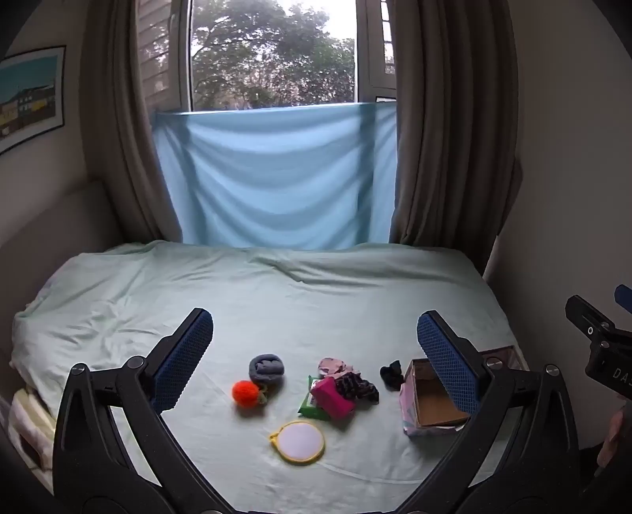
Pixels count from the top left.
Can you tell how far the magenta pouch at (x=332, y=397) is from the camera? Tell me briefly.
I'd say 0.480 metres.
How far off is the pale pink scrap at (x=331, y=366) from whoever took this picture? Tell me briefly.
0.585 metres or so.
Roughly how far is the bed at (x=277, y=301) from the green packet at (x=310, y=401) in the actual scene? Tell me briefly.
Estimated: 0.407 metres.
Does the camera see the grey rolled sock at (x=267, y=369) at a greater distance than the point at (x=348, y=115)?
no
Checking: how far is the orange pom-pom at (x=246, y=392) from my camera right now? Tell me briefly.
It's 0.485 metres away.
